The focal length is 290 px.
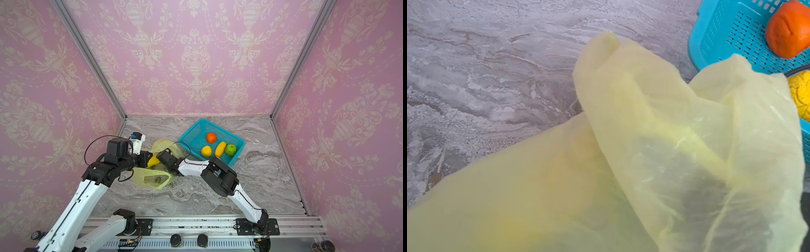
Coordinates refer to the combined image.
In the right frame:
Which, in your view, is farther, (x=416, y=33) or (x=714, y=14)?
(x=416, y=33)

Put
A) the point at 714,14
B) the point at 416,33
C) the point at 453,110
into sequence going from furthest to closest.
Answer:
the point at 416,33
the point at 453,110
the point at 714,14

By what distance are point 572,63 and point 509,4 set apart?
0.103m

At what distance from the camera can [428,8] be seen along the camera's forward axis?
0.399 m

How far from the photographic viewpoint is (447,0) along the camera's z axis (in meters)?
0.404

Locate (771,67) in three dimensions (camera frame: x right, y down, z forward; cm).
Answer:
(24.8, -8.5, 40.1)

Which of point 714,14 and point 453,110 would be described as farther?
point 453,110

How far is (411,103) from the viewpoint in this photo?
358 mm

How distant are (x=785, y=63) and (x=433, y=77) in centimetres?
45.5

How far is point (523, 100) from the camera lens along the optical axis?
1.197 ft

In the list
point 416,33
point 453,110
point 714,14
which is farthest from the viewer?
point 416,33

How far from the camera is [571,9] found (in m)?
0.413

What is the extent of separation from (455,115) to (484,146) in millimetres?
43

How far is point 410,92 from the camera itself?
1.187ft

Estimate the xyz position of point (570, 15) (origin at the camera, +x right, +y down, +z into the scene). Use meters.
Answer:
(-0.043, -0.133, 0.410)

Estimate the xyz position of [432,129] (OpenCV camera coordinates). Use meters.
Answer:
(-0.167, 0.005, 0.348)

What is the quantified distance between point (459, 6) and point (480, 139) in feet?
0.518

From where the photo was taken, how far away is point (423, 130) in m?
0.348

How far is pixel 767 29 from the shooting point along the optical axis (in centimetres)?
39.8

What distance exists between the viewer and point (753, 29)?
1.390ft

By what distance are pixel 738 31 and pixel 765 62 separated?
2.45 inches
